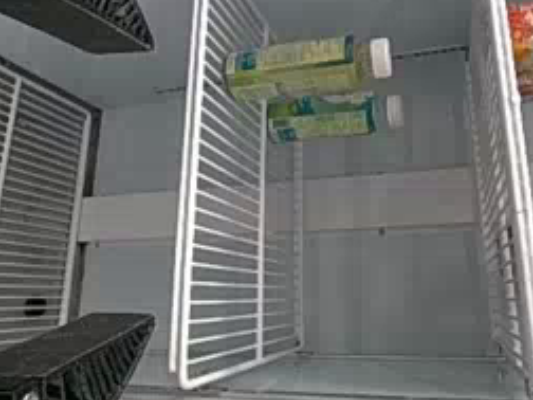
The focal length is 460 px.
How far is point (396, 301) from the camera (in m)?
0.697
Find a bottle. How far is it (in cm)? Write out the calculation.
Position in the image: (311, 68)
Edge pixels: (228, 77), (389, 59)
Size in pixels = √((389 - 228)² + (77 - 59)²) = 162 px
Actual size ≈ 17.4 cm
Depth = focal length × actual size / size in pixels = 460 × 17.4 / 162 = 49.4 cm
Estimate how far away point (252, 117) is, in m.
0.610
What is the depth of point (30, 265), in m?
0.777
